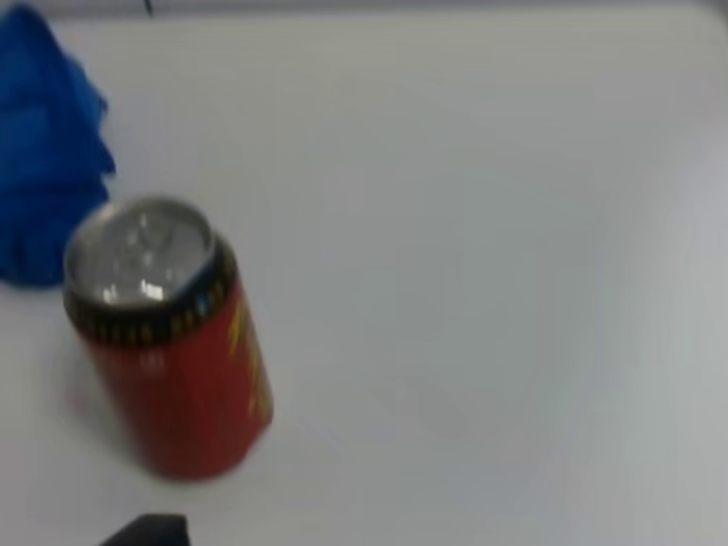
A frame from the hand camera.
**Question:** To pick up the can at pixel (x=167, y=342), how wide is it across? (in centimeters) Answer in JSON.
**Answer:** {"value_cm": 5.9}

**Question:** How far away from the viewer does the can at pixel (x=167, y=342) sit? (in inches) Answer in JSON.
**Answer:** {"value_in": 13.4}

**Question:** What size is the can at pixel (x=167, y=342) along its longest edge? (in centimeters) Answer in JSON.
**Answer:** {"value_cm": 11.9}

